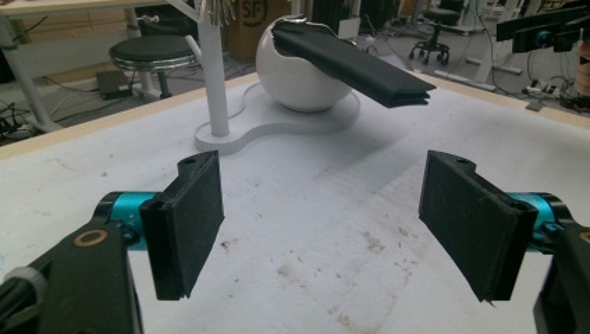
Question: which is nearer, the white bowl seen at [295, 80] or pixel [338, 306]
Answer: Pixel [338, 306] is nearer the lens.

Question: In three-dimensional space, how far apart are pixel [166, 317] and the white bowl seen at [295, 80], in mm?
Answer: approx 265 millimeters

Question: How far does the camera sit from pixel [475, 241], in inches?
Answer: I'd estimate 3.1 inches.

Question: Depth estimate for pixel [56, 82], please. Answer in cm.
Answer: That's 201.6 centimeters.

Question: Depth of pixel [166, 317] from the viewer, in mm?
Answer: Close to 185 millimeters.

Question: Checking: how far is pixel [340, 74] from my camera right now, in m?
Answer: Depth: 0.315 meters.

